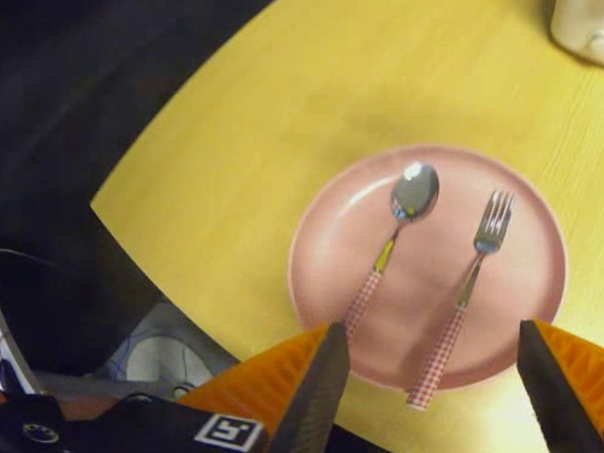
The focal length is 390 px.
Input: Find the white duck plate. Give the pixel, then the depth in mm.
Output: This photo doesn't show any white duck plate.
Input: Looking at this photo, what's the depth of the surface at (204,415)? Tell me briefly.
Output: It's about 86 mm away.
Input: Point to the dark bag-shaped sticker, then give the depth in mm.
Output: There isn't a dark bag-shaped sticker in this view.
Input: Let me check the distance from the pink plate at (329,258) to the surface at (216,421). Tell me briefly.
Output: They're about 242 mm apart.
